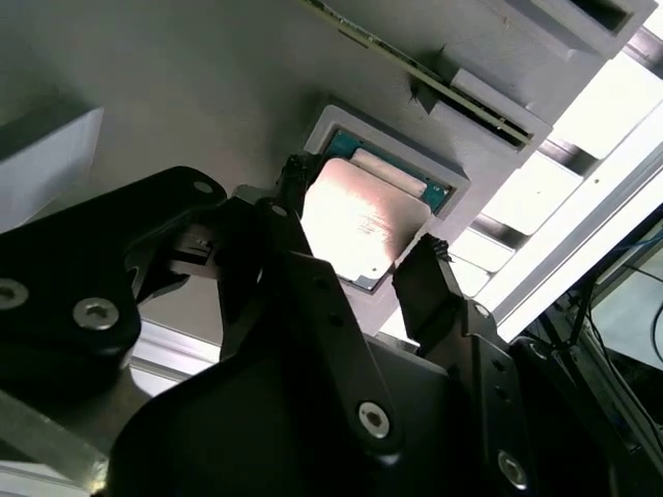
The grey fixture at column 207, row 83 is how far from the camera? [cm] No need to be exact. approximately 14 cm
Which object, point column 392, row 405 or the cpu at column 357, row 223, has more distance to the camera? the cpu at column 357, row 223
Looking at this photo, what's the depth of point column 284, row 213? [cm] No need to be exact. approximately 11 cm
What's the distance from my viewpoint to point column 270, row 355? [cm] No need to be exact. approximately 7 cm
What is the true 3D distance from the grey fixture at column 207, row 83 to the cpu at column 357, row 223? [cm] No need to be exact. approximately 7 cm
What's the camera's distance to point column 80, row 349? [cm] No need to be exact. approximately 6 cm
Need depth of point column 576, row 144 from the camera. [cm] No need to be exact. approximately 16 cm
